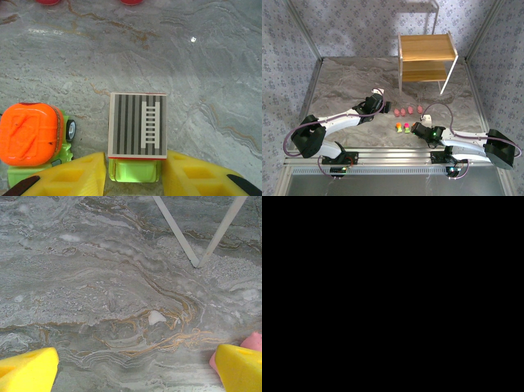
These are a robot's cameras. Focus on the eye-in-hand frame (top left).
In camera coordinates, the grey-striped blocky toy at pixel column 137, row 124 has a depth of 2.8 in.
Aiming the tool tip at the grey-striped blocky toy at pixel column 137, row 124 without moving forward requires 0.1 in to the right and 1.2 in up.
